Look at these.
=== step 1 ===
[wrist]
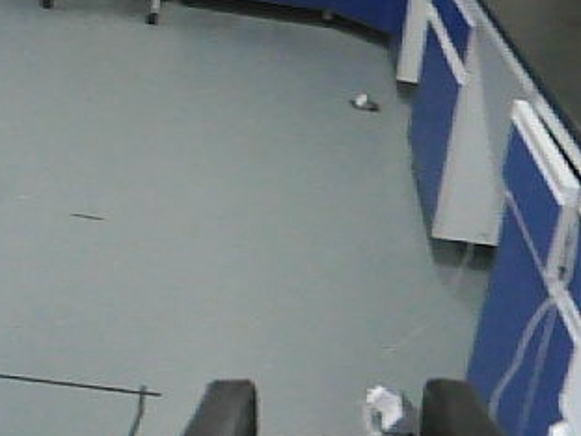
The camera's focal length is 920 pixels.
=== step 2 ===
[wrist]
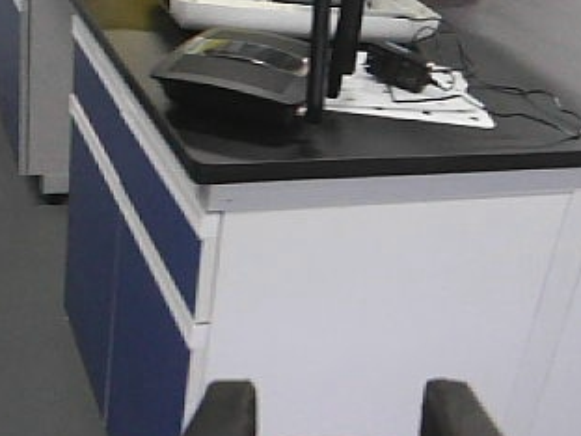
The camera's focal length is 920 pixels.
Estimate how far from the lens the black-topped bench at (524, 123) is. Estimated at 125 centimeters.
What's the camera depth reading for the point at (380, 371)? 125 centimeters from the camera.
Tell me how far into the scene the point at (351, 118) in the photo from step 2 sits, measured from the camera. I'd say 117 centimeters.
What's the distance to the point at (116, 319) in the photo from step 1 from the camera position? Estimated at 210 centimeters.
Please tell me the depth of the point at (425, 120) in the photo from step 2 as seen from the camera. Somewhere near 121 centimeters.
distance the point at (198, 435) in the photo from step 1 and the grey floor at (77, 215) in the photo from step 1 approx 251 centimeters
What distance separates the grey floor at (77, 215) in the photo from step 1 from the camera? Around 255 centimeters.
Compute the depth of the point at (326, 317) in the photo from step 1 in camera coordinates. Its depth is about 221 centimeters.
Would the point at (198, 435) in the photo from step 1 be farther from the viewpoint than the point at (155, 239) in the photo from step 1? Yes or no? no
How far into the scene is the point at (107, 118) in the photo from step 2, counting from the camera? Roughly 149 centimeters from the viewpoint.
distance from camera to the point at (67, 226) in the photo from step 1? Looks like 249 centimeters.
